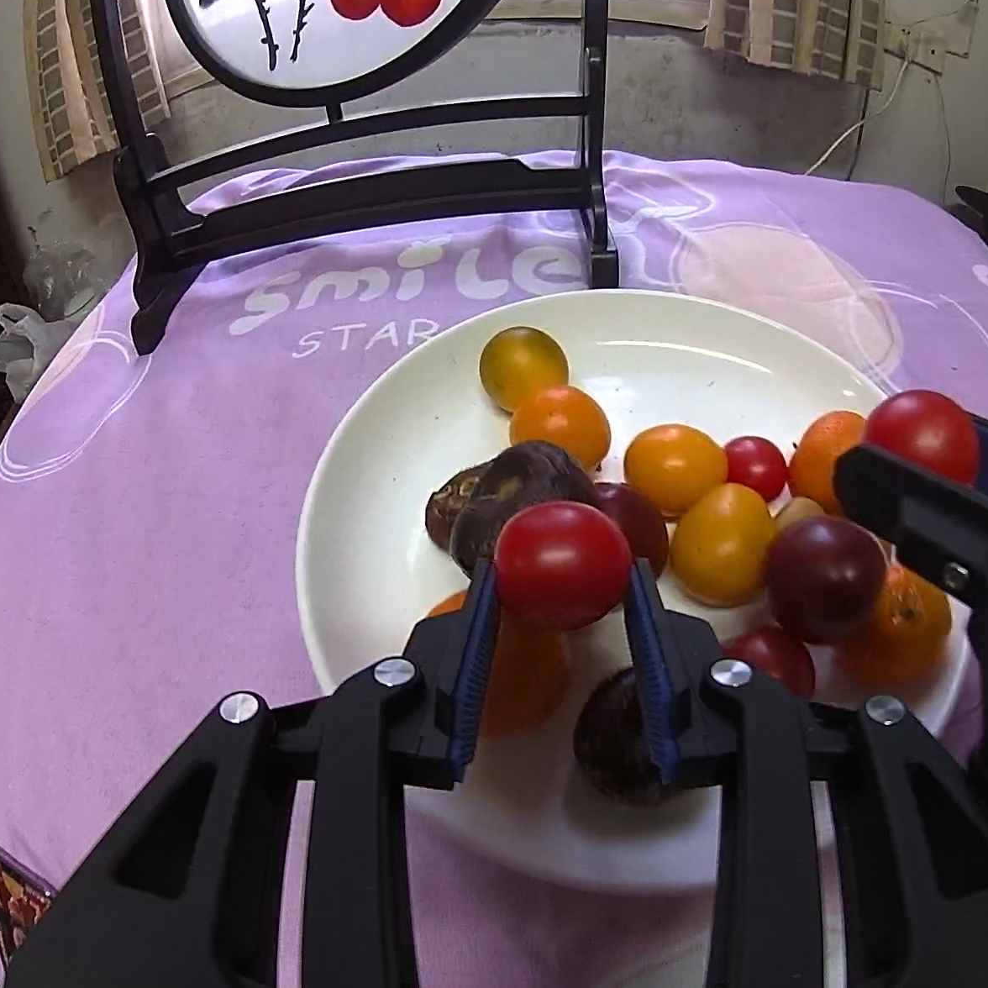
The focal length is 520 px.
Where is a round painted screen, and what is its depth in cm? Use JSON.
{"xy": [347, 47], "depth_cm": 22.5}
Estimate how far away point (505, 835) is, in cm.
10.5
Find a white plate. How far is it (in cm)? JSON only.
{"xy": [367, 433], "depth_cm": 20.0}
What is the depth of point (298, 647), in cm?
16.6
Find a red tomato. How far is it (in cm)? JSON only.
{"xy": [563, 564], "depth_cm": 10.5}
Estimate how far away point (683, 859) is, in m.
0.102
